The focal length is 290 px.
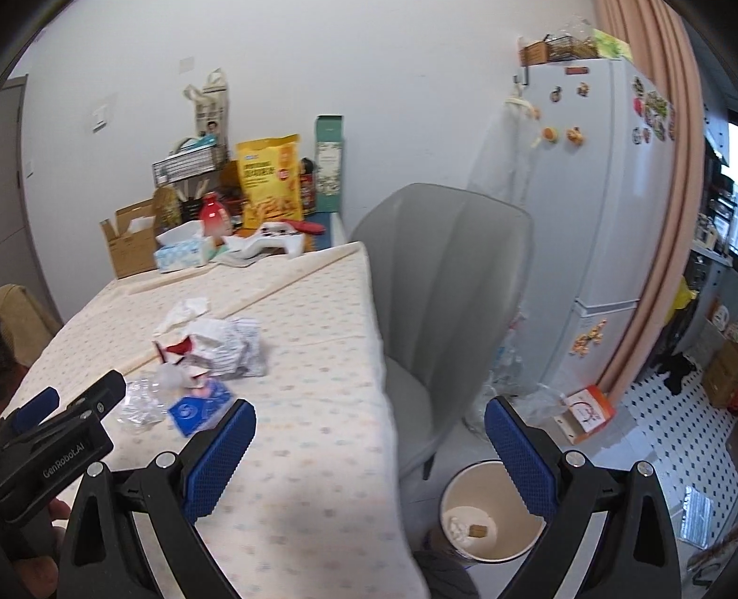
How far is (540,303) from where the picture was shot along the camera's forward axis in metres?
0.999

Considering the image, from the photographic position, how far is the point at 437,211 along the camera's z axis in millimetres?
657

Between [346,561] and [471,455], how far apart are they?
3.165 feet

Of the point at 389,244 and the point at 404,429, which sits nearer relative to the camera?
the point at 404,429

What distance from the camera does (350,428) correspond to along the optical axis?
26.8 centimetres

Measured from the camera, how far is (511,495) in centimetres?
51.8

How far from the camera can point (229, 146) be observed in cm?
88.3

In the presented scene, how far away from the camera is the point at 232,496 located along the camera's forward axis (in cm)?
19.2

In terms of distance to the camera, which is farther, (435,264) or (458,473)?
(435,264)

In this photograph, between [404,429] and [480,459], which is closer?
[404,429]

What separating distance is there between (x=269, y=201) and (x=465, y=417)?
3.428ft

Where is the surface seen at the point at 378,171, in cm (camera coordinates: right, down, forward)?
(3.5, -48.3, 102.2)

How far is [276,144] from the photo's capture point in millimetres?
740

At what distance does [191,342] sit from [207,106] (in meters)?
0.876

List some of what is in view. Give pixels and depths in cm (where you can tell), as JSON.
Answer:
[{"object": "white fridge", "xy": [600, 196], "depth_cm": 63.4}, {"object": "pink curtain", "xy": [686, 182]}, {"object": "grey chair", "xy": [444, 295], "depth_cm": 63.3}]

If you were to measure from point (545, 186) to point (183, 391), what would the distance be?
3.867 ft

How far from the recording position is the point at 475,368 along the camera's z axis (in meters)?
0.488

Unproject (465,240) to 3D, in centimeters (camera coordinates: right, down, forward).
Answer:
(20.7, -12.9, 59.1)
